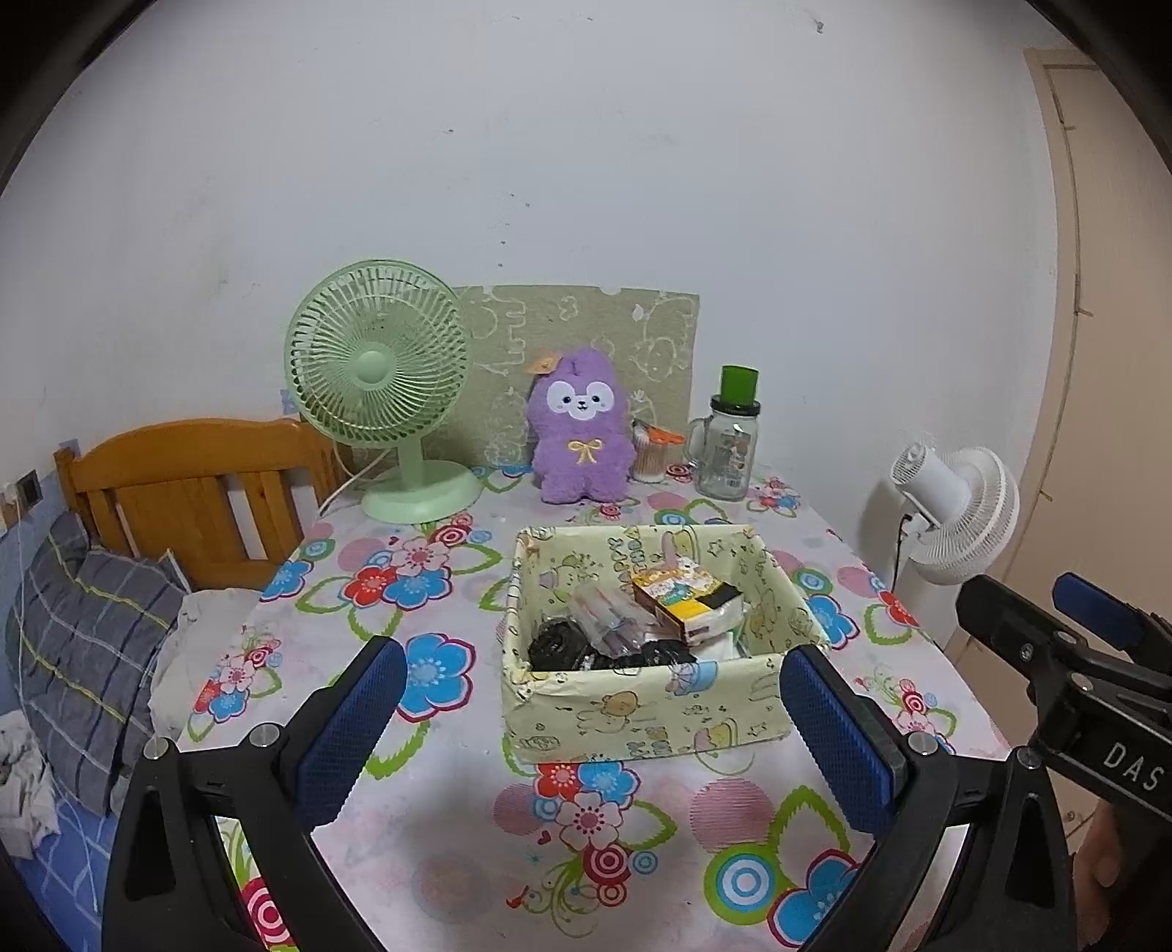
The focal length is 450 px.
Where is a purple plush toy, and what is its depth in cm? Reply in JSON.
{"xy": [584, 454], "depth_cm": 57.9}
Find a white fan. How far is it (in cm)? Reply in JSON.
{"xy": [966, 500], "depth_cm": 61.5}
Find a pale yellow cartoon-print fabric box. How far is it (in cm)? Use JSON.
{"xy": [710, 705], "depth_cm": 24.0}
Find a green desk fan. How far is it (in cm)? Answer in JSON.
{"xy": [376, 345], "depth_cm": 39.3}
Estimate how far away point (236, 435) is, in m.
0.587
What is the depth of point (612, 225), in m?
0.560
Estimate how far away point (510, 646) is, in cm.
23.7
